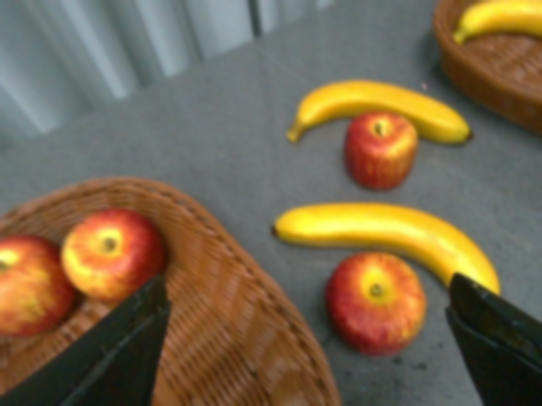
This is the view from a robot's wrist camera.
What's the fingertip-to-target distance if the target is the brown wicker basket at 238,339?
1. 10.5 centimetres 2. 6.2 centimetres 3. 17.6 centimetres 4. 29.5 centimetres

3

